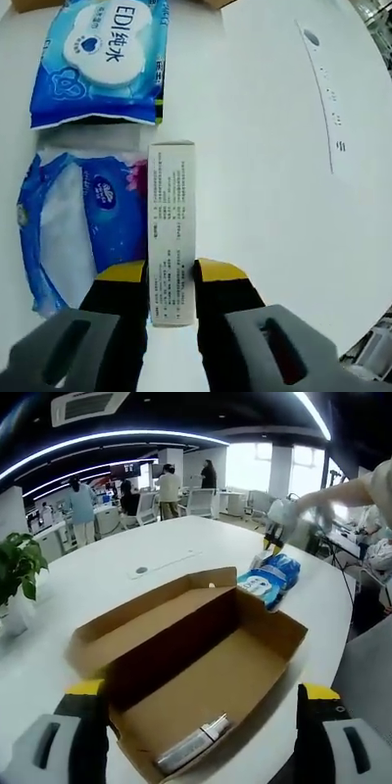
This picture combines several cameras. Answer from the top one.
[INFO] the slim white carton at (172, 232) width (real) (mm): 28
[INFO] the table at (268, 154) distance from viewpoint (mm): 204
